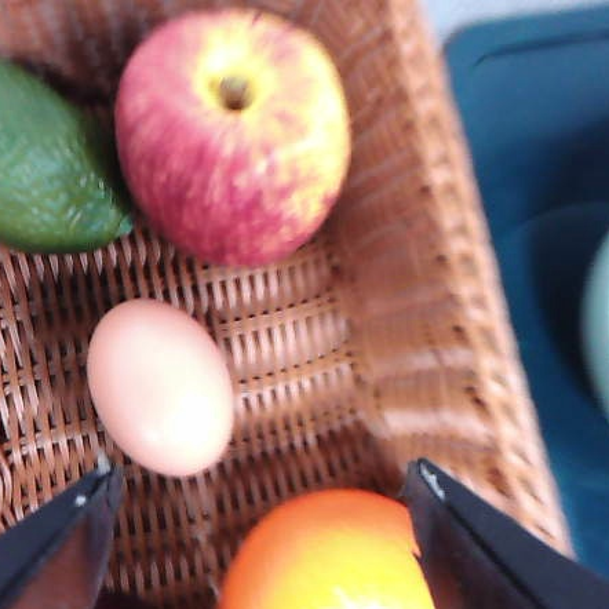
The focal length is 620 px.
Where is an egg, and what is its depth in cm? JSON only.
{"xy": [159, 378], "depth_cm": 18.9}
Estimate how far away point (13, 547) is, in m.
0.092
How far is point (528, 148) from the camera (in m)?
0.256
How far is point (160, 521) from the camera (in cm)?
22.8
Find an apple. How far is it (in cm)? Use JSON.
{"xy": [232, 124], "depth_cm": 16.6}
